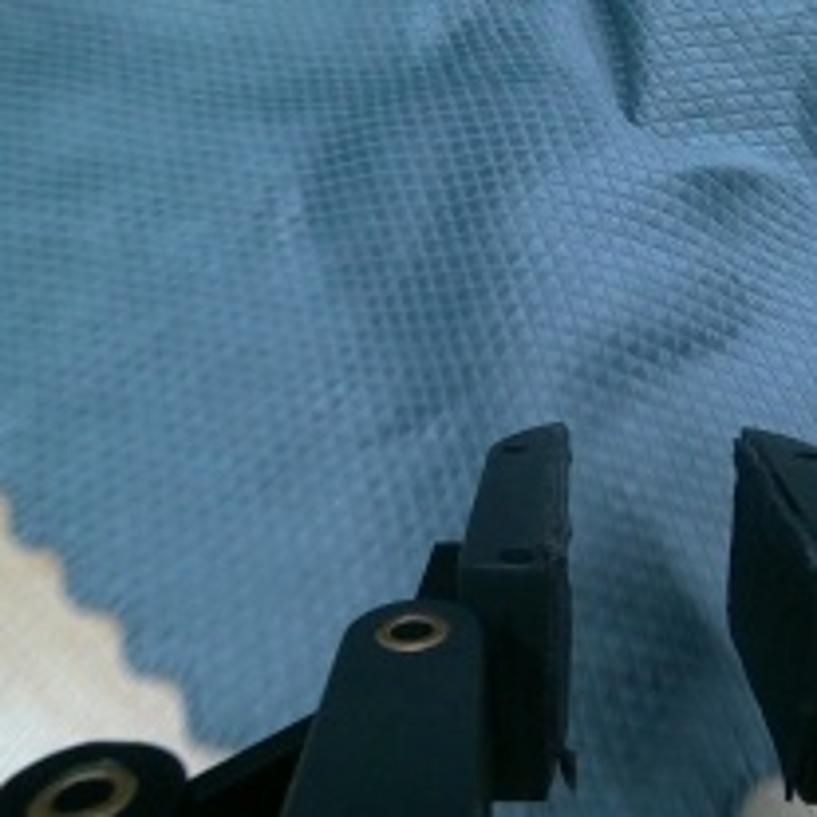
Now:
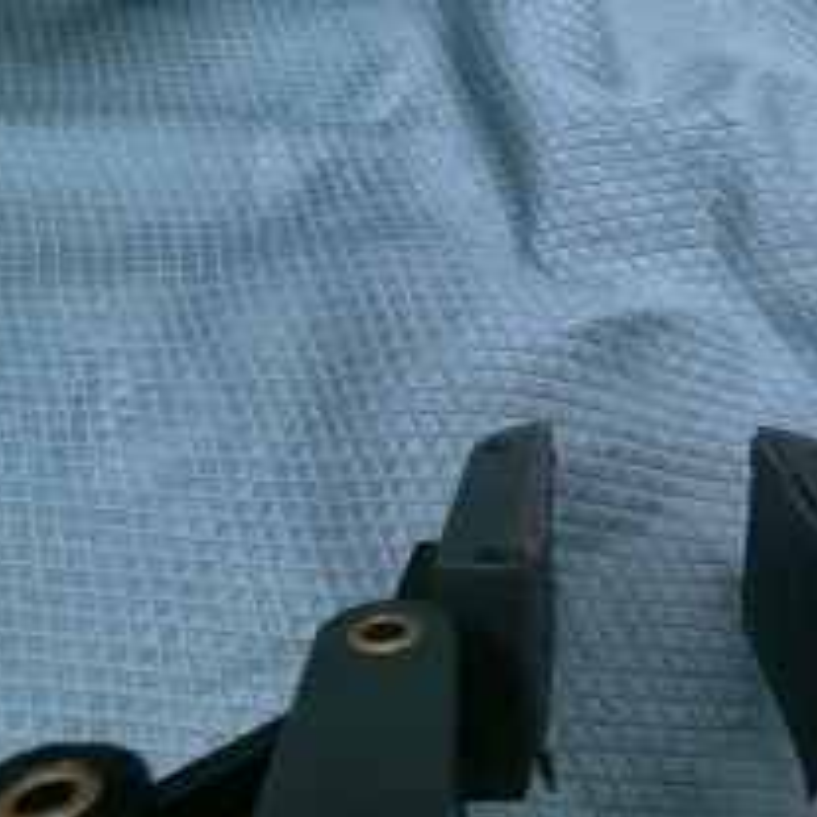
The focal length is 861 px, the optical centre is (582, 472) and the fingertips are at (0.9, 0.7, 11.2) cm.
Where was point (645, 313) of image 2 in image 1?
[740, 171]
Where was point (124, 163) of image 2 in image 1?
[296, 16]
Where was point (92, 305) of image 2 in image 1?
[269, 138]
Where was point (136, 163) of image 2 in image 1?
[306, 17]
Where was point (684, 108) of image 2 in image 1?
[780, 1]
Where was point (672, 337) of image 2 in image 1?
[759, 197]
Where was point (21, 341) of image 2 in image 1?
[210, 164]
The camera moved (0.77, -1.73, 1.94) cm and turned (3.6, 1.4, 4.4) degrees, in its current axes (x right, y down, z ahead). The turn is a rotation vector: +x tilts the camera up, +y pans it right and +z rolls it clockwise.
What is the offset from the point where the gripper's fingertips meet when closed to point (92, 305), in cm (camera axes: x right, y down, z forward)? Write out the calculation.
Same point in image 1: (269, 138)
Lens distortion: small
Corrected for the turn = (269, 138) rotated by (-3.6, -1.4, -4.4) degrees = (229, 221)
Parallax in x = 229 − 92 = 137 px
Pixels from centre = 229 − 582 = -353 px
Depth = (focal length × move right − pixels from centre × move ahead) / parallax = (861 × 0.77 − (-353) × 1.94) / 137 = (662.97 − (-684.82)) / 137 = 1347.79 / 137 = 9.8 cm
Right of the camera = (x − centre x) × depth / focal length = (92 − 582) × 9.8 / 861 = -5.6 cm
Down from the camera = (y − centre y) × depth / focal length = (305 − 472) × 9.8 / 861 = -1.9 cm
Offset = (right, down, depth) − fingertips = (-5.6, -1.9, 9.8) − (0.9, 0.7, 11.2) = (-6.5, -2.6, -1.4) cm
Would closing now pinch that exact spot? no
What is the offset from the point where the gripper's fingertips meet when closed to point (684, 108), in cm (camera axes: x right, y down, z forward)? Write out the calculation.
Same point in image 1: (780, 1)
Lens distortion: small
Corrected for the turn = (780, 1) rotated by (-3.6, -1.4, -4.4) degrees = (719, 59)
Parallax in y = 59 − 108 = -49 px
Pixels from centre = 59 − 472 = -413 px
Depth = (focal length × move down − pixels from centre × move ahead) / parallax = (861 × (-1.73) − (-413) × 1.94) / (-49) = (-1489.53 − (-801.22)) / (-49) = -688.31 / (-49) = 14.0 cm
Right of the camera = (x − centre x) × depth / focal length = (684 − 582) × 14.0 / 861 = 1.7 cm
Down from the camera = (y − centre y) × depth / focal length = (108 − 472) × 14.0 / 861 = -5.9 cm
Offset = (right, down, depth) − fingertips = (1.7, -5.9, 14.0) − (0.9, 0.7, 11.2) = (0.8, -6.6, 2.8) cm
Would closing now pinch that exact spot? no
